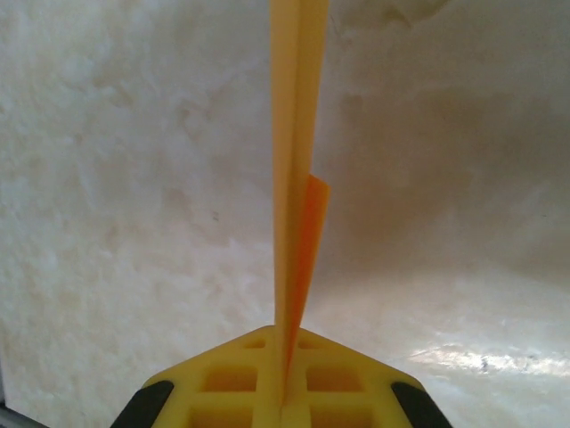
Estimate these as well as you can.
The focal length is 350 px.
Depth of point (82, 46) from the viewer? 26.7cm.
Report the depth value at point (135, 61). 23.5cm.
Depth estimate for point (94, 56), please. 25.9cm.
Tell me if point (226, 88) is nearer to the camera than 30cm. Yes.
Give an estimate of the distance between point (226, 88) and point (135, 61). 8.5cm.
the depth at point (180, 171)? 22.1cm.
